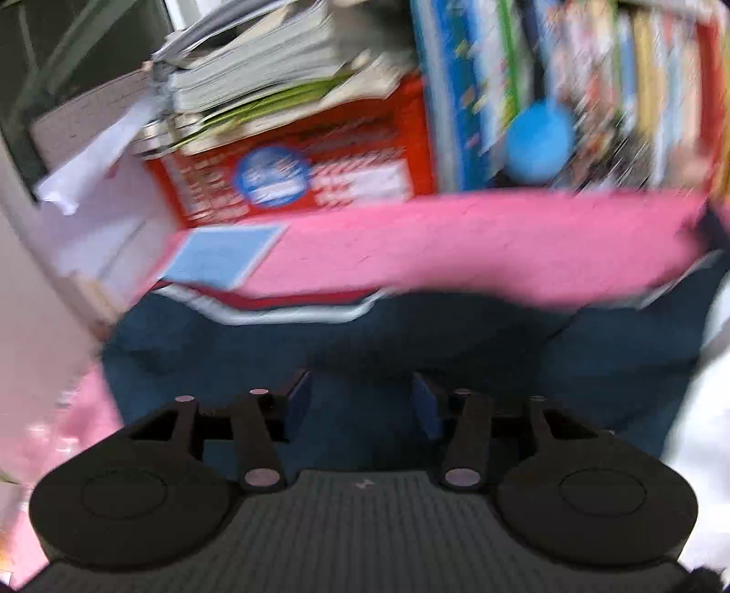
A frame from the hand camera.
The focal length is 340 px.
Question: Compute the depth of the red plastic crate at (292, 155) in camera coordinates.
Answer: approximately 13.2 in

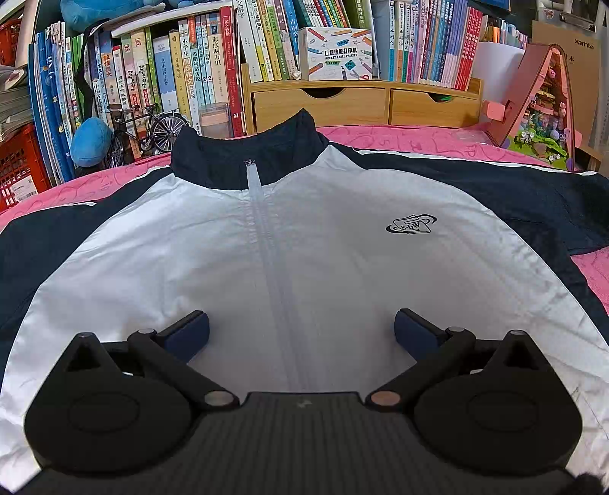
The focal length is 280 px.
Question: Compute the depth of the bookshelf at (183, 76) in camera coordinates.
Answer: approximately 14.6 in

